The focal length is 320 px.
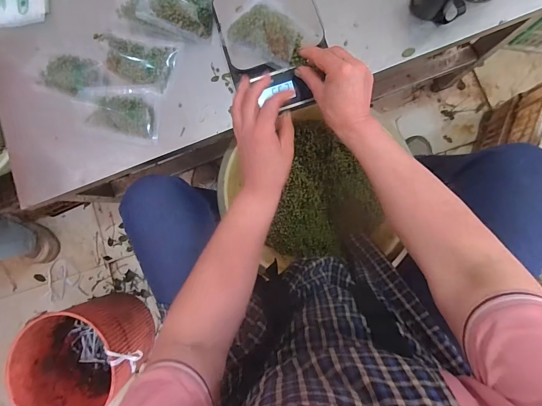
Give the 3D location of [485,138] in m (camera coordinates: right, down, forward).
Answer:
(0.579, -0.182, 0.917)

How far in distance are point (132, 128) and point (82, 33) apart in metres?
0.21

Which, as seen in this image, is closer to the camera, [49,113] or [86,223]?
[49,113]

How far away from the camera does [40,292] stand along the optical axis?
99.3cm

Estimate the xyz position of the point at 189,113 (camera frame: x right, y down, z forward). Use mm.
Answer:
(-138, -152, 515)

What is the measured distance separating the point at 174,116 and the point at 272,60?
190 mm

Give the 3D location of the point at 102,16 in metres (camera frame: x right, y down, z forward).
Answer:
(-0.302, -0.333, 0.519)

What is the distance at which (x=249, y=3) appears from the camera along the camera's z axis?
475 millimetres

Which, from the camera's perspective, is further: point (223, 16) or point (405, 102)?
point (405, 102)

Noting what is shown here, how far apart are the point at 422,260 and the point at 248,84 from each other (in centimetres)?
29.8

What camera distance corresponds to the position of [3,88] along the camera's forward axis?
52.3cm

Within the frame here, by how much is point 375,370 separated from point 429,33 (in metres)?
0.50

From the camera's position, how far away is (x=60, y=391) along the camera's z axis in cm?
81.6

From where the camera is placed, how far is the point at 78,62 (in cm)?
51.1

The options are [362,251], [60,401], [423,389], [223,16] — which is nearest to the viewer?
[423,389]

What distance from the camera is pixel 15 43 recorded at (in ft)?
1.69

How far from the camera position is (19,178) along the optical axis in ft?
1.76

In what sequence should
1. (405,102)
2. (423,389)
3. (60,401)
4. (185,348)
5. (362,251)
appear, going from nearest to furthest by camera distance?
(423,389)
(185,348)
(362,251)
(60,401)
(405,102)

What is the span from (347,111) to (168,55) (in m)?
0.32

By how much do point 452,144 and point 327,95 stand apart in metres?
0.71

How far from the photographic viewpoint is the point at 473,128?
0.96 meters

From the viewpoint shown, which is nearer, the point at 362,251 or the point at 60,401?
the point at 362,251

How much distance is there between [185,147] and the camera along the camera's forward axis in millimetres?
521
